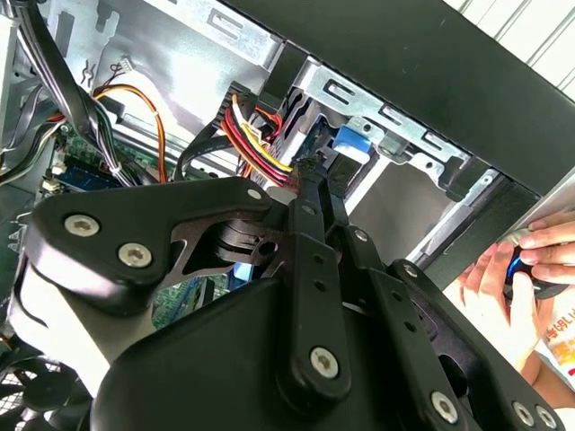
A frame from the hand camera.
Looking at the point at (189,95) and the point at (163,245), what sits nearer the lens is the point at (163,245).
The estimated distance from the point at (61,18) to the point at (163,245) is 21.4 cm.
Out of the point at (228,193) and the point at (61,18), the one further from the camera is the point at (61,18).
From the camera's viewpoint, the closer of the point at (197,294) and the point at (498,89) is the point at (498,89).
The point at (205,23) sits 12.1 cm from the camera.
The straight-line distance between the point at (189,95) and the point at (228,193) is 22.2 cm.
A straight line from the point at (498,89) to the point at (197,294) would be 30.2 cm long.
